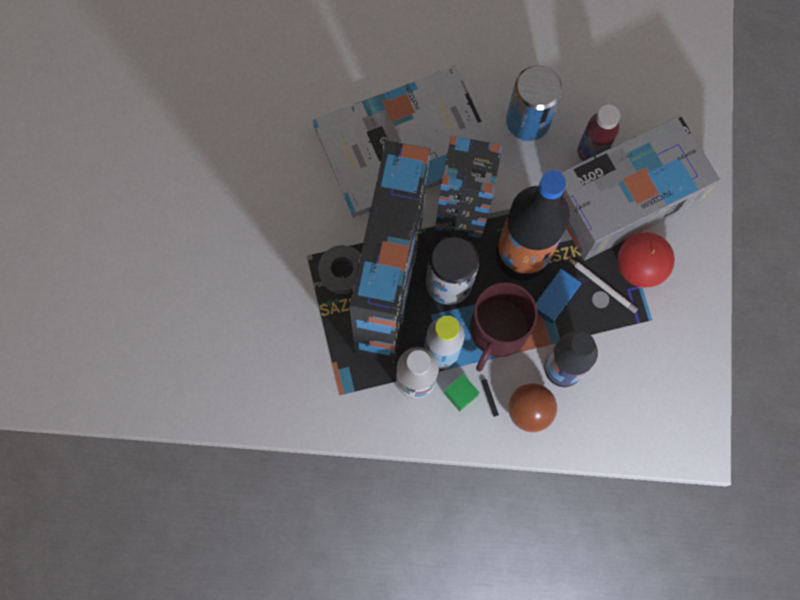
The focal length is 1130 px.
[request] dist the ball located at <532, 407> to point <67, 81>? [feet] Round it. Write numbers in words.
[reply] three feet
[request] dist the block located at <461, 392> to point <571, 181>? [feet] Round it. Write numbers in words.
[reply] one foot
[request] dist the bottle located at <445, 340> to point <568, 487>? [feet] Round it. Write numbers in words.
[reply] three feet
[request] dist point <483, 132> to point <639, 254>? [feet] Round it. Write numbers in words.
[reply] one foot
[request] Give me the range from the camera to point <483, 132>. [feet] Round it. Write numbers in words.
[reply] five feet
